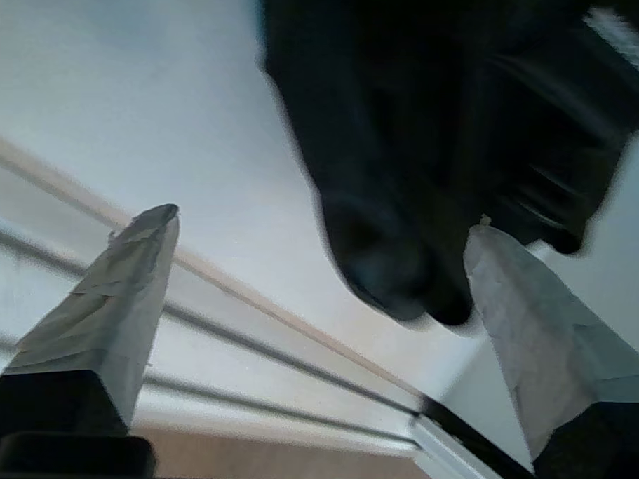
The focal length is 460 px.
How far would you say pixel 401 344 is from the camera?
486 millimetres

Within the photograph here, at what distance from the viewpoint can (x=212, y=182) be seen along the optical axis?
8.64 inches

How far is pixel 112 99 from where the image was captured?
16.8 cm

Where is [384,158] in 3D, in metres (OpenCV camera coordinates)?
(0.025, -0.031, 0.179)

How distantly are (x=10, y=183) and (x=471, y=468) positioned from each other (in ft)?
2.001

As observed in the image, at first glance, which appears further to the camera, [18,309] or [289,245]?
[289,245]

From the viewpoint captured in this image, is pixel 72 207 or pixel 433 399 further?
pixel 433 399

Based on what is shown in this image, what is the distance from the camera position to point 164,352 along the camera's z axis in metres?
0.247

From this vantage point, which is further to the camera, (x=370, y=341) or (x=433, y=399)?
(x=433, y=399)

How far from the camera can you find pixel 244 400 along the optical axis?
1.077ft

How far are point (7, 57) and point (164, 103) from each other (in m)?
0.058

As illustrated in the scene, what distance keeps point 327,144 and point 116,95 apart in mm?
83

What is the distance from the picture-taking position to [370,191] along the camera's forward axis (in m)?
0.184

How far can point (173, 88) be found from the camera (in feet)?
0.604

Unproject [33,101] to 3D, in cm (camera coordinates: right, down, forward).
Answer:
(-9.8, -4.8, 15.0)

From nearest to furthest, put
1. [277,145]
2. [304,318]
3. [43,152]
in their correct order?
[43,152] < [277,145] < [304,318]

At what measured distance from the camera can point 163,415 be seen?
0.882 ft

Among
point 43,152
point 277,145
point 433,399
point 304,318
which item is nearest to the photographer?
point 43,152

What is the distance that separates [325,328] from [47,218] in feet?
0.764

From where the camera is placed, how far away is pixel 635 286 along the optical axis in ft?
2.065

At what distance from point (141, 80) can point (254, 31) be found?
5.6 cm

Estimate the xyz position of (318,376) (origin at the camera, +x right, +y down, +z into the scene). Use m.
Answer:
(-0.002, 0.118, 0.392)

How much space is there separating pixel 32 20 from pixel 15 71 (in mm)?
17
